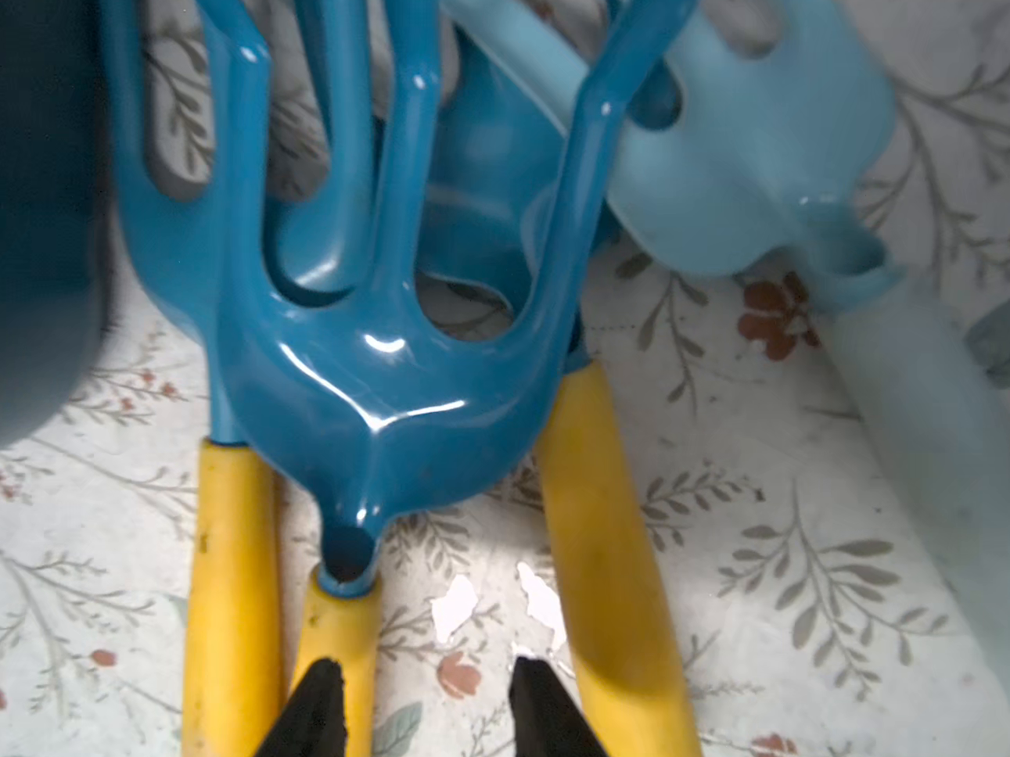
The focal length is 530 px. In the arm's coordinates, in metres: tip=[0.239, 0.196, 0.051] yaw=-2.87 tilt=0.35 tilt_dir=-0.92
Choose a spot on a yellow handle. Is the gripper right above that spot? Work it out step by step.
Yellow handle: at (626, 658)
Spot straight below the gripper: (460, 566)
Error right in the image: about 0.038 m
Error up in the image: about -0.005 m
Image right, in the arm's axes = (cos(yaw), sin(yaw)) = (cos(-2.87), sin(-2.87)) = (-0.963, -0.268)
Image up, in the arm's axes = (-sin(yaw), cos(yaw)) = (0.268, -0.963)
Move = error right * image right + error up * image up = 0.038 * (-0.963, -0.268) + (-0.005) * (0.268, -0.963) = (-0.038, -0.005) m
New position = tip + move = (0.239, 0.196) + (-0.038, -0.005) = (0.201, 0.191) m
Length of the move = sqrt((-0.038)^2 + (-0.005)^2) = 0.038 m
Lined up (within 0.02 m)? 0.038 >= 0.02, so no
